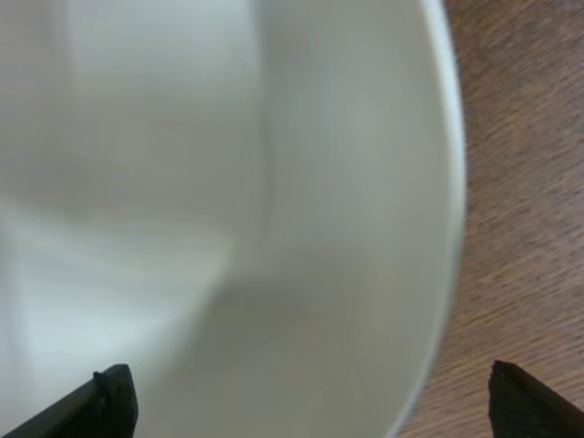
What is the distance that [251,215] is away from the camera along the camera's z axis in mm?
130

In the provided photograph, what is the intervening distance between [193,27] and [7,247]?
10.2 centimetres

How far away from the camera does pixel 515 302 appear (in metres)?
0.118

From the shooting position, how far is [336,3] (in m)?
0.097

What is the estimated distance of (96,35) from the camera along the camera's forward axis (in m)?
0.121

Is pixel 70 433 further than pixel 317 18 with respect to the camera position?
No

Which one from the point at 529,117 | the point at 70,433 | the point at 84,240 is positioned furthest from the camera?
the point at 84,240

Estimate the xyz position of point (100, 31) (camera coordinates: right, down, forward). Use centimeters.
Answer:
(-5.0, -4.9, 12.0)

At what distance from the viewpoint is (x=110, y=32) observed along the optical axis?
0.393 ft

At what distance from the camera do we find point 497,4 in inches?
3.68

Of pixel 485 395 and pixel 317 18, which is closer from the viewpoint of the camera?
pixel 317 18

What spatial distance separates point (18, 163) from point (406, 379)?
131 mm

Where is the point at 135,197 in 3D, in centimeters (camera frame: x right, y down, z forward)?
(-4.7, -0.6, 13.7)

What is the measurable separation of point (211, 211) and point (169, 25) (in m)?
0.050

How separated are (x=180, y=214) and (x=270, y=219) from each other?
2.8 cm

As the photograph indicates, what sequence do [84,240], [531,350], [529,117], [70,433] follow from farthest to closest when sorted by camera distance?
[84,240] > [531,350] > [529,117] > [70,433]

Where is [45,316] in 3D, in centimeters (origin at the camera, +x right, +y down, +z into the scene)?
(-8.7, 3.4, 16.1)

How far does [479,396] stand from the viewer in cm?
13.2

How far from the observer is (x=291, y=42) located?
4.22 inches

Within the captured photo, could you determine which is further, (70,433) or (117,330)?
(117,330)

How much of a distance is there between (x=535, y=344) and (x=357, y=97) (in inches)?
3.24

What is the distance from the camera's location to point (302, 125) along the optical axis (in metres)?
0.114

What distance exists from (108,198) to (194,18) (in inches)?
2.36
